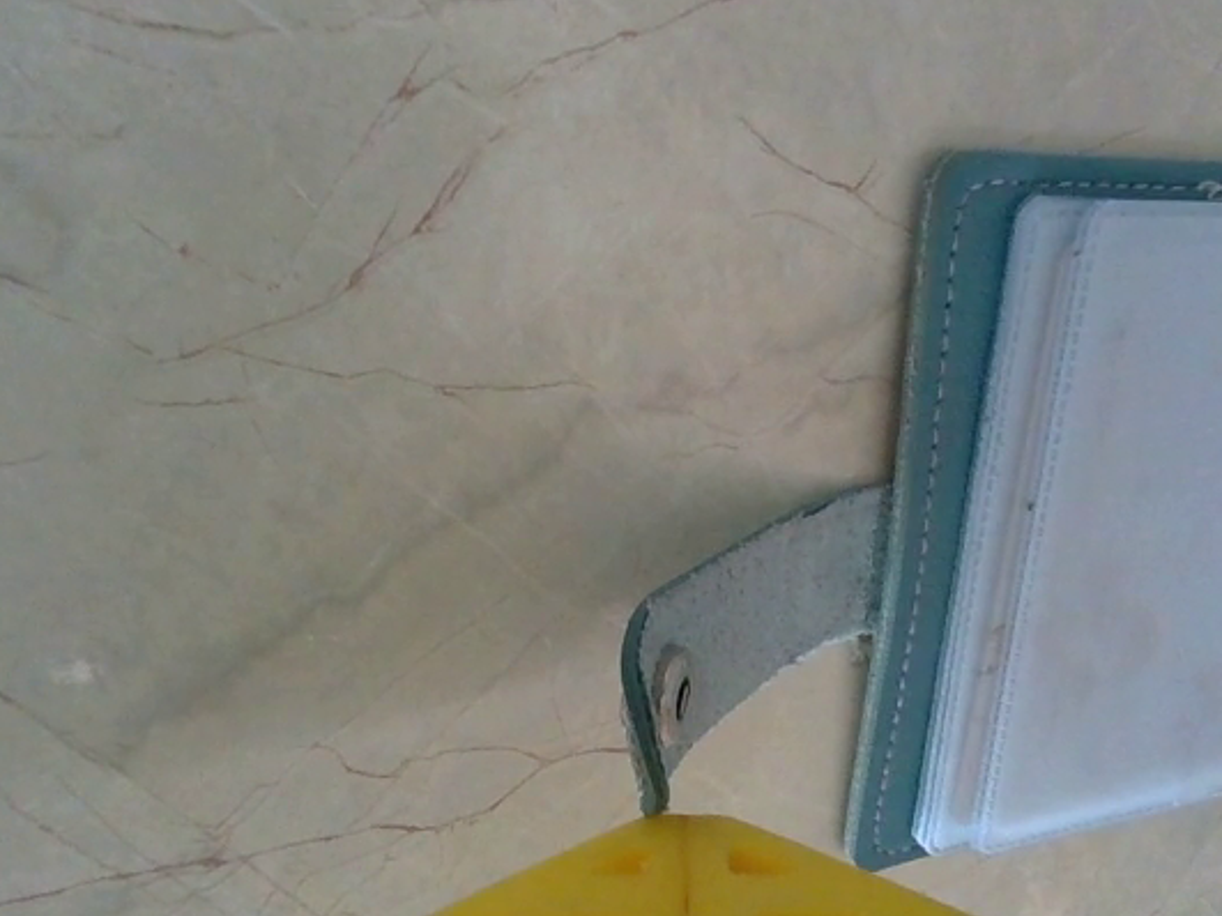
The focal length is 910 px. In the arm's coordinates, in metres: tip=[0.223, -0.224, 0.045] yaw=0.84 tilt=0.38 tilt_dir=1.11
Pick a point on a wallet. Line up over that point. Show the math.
Wallet: at (1135, 576)
Going straight down, the gripper lands at: (604, 720)
Gap right in the picture ≈ 0.075 m
Gap up in the picture ≈ 0.014 m
Picture right, in the arm's axes = (cos(yaw), sin(yaw)) = (cos(0.84), sin(0.84)) = (0.667, 0.745)
Picture up, in the arm's axes = (-sin(yaw), cos(yaw)) = (-0.745, 0.667)
Move = gap right · picture right + gap up · picture up = 0.075 · (0.667, 0.745) + 0.014 · (-0.745, 0.667) = (0.040, 0.065) m
New position = tip + move = (0.223, -0.224) + (0.040, 0.065) = (0.263, -0.159) m
Distance to move = √(0.040² + 0.065²) = 0.076 m
Lined up before moving (within 0.02 m)? 0.076 ≥ 0.02, so no
